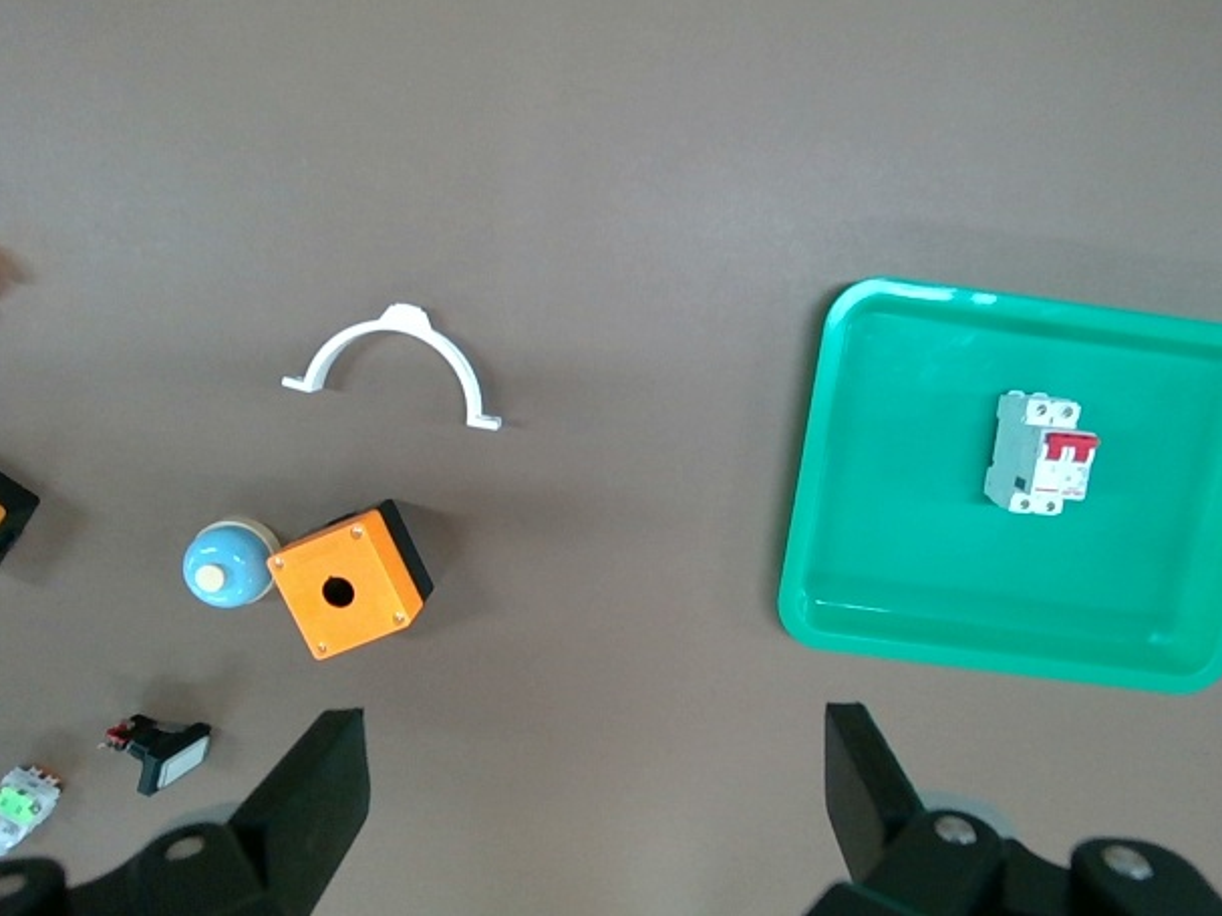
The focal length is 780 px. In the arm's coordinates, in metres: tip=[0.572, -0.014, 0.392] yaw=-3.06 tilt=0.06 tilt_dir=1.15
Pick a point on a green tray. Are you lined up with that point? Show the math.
Green tray: at (842, 554)
Spot straight below the gripper: (641, 428)
Error right in the picture ≈ 0.147 m
Error up in the picture ≈ -0.094 m
Picture right, in the arm's axes = (cos(yaw), sin(yaw)) = (cos(-3.06), sin(-3.06)) = (-0.997, -0.082)
Picture up, in the arm's axes = (-sin(yaw), cos(yaw)) = (0.082, -0.997)
Move = error right * picture right + error up * picture up = 0.147 * (-0.997, -0.082) + (-0.094) * (0.082, -0.997) = (-0.154, 0.082) m
Goal = tip + move = (0.572, -0.014) + (-0.154, 0.082) = (0.418, 0.068) m
Length of the move = sqrt((-0.154)^2 + 0.082^2) = 0.174 m
Lined up (within 0.02 m)? 0.174 >= 0.02, so no
